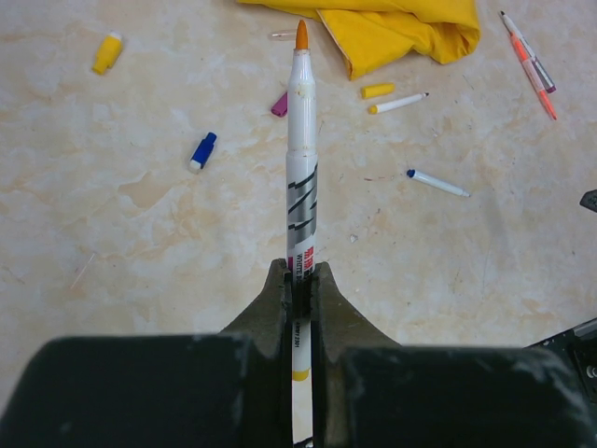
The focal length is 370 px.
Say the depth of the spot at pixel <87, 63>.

32.0 cm

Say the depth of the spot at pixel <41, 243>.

28.3 cm

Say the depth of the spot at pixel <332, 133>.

38.7 cm

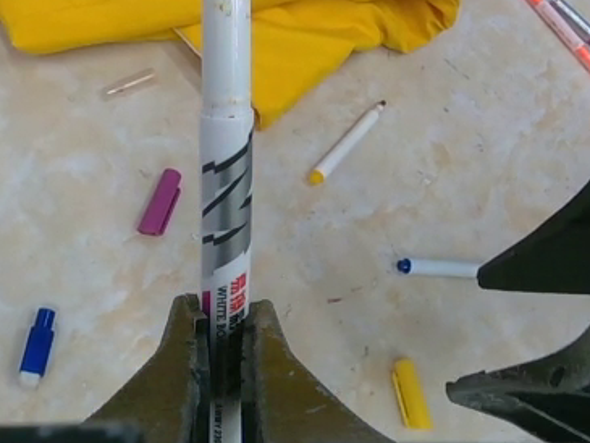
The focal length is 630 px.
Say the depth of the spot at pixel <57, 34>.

34.0 cm

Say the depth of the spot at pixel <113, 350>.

32.3 cm

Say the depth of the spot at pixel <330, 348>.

37.1 cm

